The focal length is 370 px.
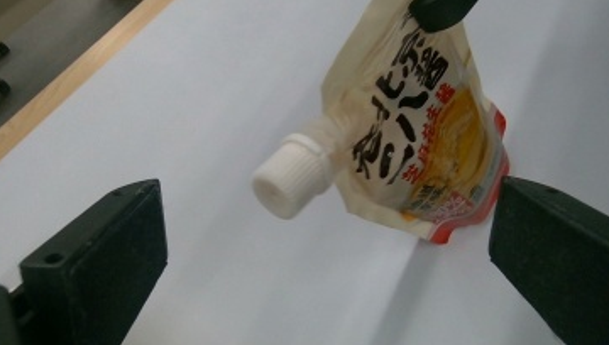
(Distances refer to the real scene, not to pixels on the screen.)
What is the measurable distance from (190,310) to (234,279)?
0.110 feet

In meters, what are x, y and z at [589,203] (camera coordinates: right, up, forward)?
(0.166, -0.018, 0.220)

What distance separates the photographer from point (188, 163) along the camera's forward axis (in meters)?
0.30

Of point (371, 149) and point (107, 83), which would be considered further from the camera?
point (107, 83)

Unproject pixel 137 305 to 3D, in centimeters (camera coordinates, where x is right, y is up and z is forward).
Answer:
(-3.6, -2.9, 7.8)

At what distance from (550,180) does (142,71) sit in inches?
14.62

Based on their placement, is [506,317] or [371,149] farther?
[506,317]

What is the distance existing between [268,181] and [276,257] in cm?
14.4

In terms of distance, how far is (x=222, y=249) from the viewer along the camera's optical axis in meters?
0.25

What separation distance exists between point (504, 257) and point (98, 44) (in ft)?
1.69

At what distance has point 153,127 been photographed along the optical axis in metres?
0.33

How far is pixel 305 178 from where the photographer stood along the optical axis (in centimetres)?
10.7

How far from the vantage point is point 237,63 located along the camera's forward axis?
0.36 metres

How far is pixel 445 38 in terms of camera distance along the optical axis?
0.461 feet

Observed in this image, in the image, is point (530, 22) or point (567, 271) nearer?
point (567, 271)

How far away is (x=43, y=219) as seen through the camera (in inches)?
11.66

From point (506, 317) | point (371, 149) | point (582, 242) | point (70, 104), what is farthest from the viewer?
point (70, 104)

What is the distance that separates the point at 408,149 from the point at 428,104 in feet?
0.07

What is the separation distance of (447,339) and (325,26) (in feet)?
0.95

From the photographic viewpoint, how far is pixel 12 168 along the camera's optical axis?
0.34 metres

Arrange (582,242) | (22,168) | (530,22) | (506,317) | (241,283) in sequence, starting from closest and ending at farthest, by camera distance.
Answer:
(582,242) → (506,317) → (241,283) → (530,22) → (22,168)

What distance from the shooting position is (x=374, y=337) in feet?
0.67

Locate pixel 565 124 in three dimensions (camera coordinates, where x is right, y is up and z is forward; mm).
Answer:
(175, 32, 251)
